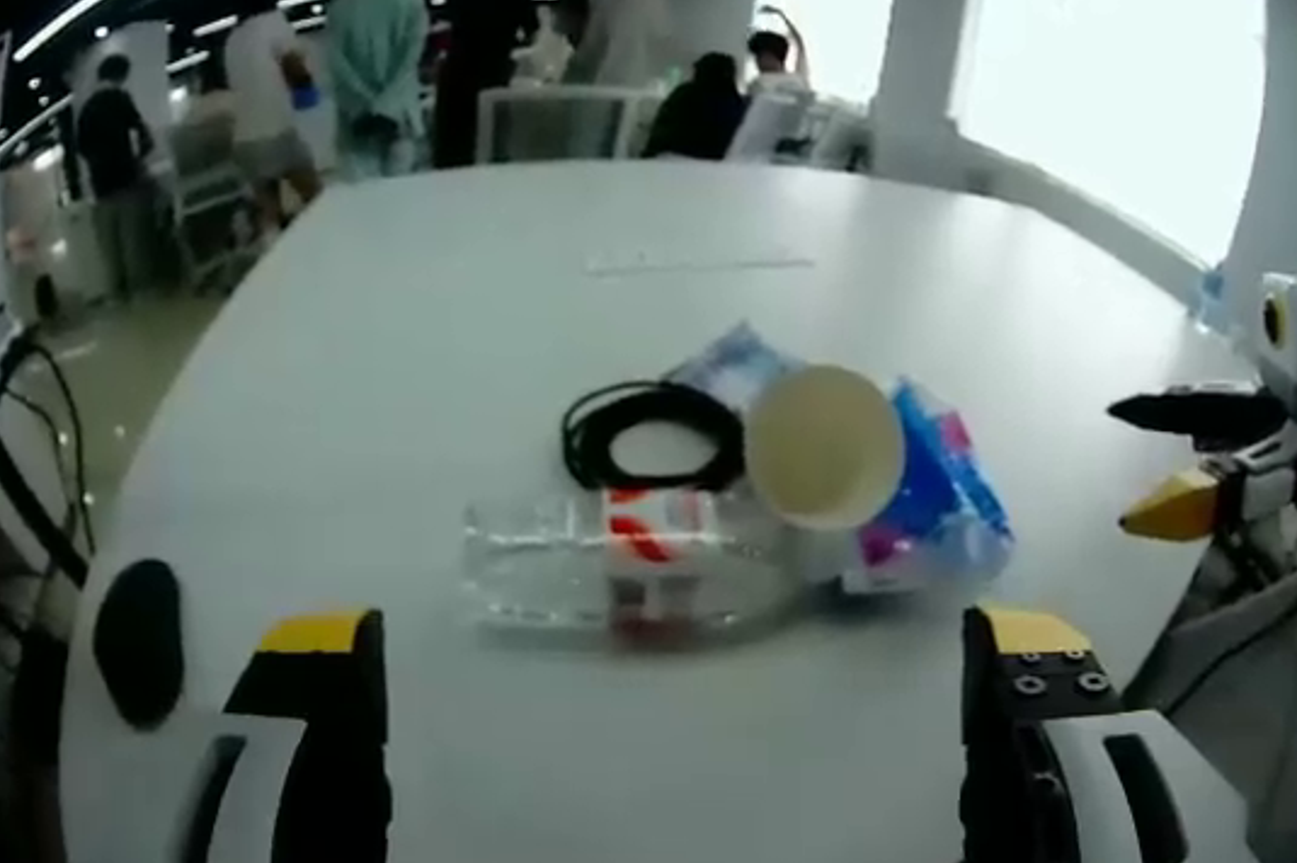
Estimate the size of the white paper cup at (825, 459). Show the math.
Actual size ≈ 6.9 cm
Edges: (825, 367), (825, 529)
Size in pixels = 529 - 367 = 162 px
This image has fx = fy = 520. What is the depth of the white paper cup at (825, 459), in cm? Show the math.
Distance from the camera = focal length * actual size / size in pixels = 520 * 6.9 / 162 = 22.1 cm
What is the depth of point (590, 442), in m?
0.307
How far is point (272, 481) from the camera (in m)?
0.255
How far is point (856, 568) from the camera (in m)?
0.223
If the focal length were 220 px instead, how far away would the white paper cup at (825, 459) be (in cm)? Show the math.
Distance from the camera = focal length * actual size / size in pixels = 220 * 6.9 / 162 = 9.4 cm
